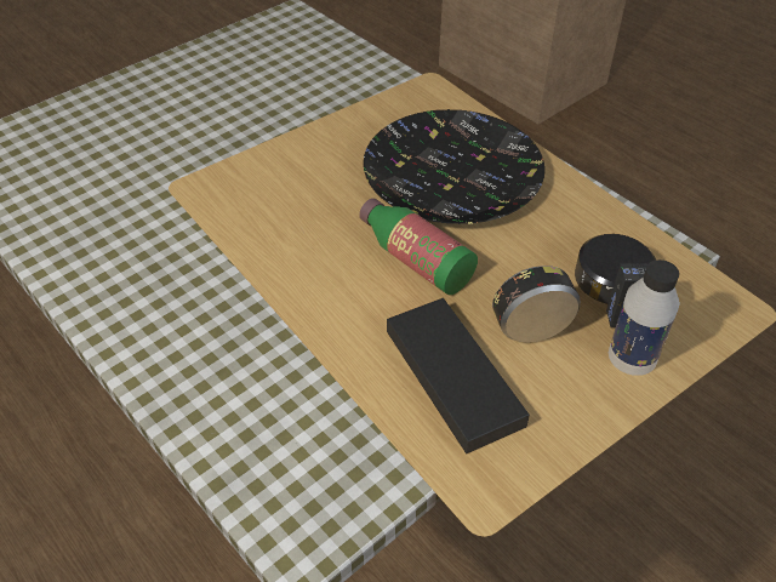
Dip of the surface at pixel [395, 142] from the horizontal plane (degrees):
29°
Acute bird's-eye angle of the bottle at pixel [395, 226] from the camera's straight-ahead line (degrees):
45°
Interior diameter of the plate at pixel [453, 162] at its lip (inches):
9 inches
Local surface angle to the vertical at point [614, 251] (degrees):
90°
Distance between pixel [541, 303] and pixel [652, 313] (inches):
4 inches
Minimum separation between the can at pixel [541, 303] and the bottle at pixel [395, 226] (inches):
2 inches
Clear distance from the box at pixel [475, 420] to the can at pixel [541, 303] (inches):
1 inch
